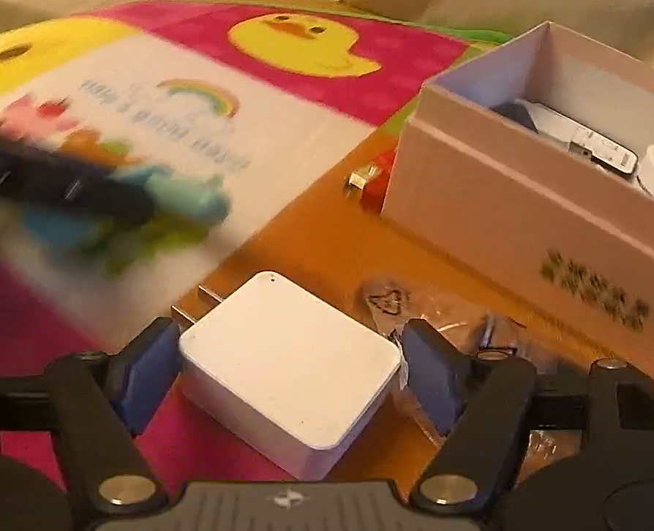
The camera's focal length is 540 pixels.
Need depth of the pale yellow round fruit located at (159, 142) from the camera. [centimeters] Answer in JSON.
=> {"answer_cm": null}
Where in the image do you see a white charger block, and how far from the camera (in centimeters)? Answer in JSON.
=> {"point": [288, 377], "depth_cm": 13.3}
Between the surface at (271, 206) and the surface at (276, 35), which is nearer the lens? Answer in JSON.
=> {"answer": "surface at (271, 206)"}
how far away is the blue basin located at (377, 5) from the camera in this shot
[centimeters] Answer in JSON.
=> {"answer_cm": null}
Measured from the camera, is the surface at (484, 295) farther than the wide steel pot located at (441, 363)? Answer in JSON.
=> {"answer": null}
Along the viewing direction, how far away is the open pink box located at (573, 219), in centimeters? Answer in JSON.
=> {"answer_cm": 18.7}
